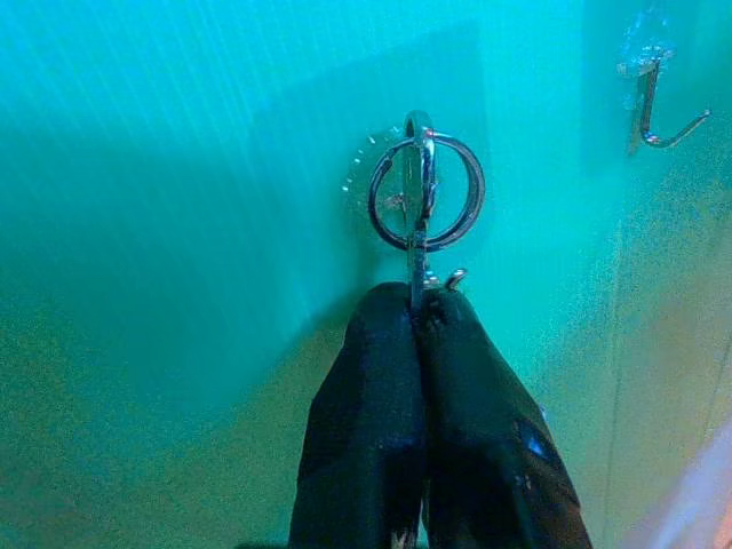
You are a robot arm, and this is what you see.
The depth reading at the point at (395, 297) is 9.0cm.
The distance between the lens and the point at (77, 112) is 6.4cm.
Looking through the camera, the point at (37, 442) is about 8.0cm away.
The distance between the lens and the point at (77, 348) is 7.7cm.
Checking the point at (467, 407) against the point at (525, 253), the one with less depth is the point at (467, 407).
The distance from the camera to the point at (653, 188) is 14.4cm.
